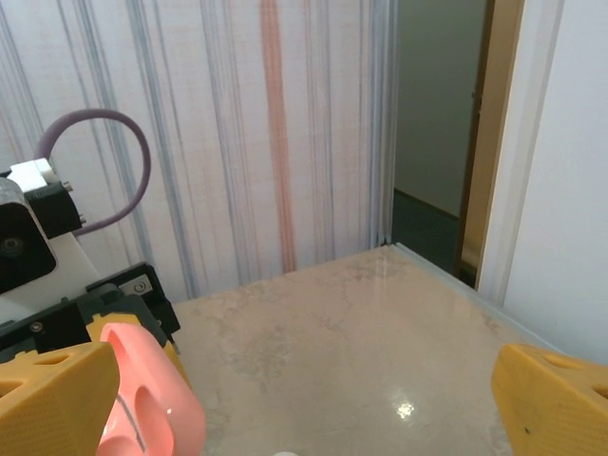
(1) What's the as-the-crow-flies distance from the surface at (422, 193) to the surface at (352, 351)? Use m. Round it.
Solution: around 2.81 m
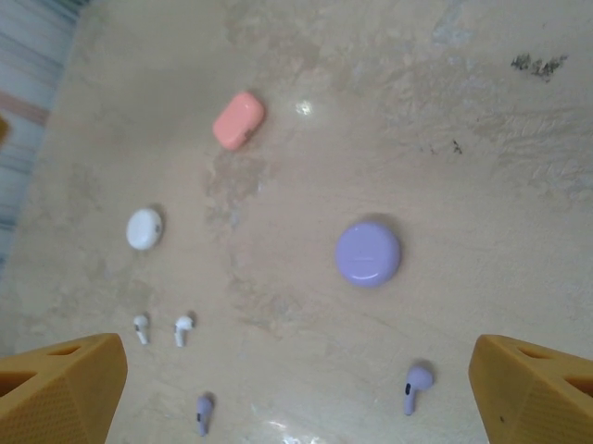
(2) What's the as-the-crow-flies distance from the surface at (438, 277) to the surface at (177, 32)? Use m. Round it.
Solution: around 0.48 m
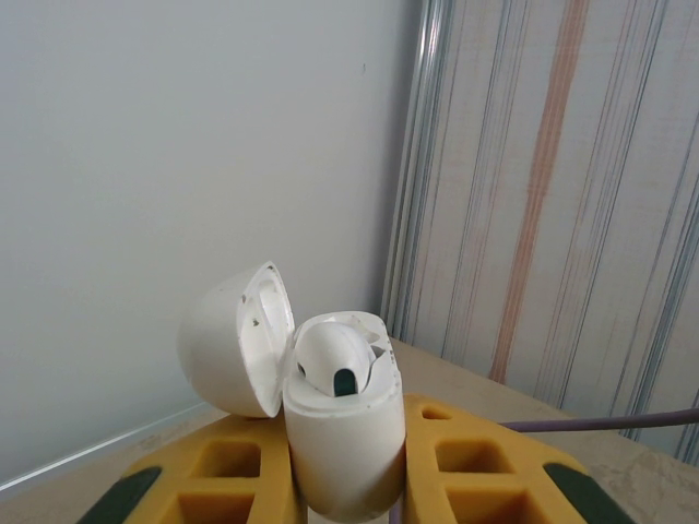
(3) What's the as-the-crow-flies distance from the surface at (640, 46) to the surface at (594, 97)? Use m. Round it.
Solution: around 0.09 m
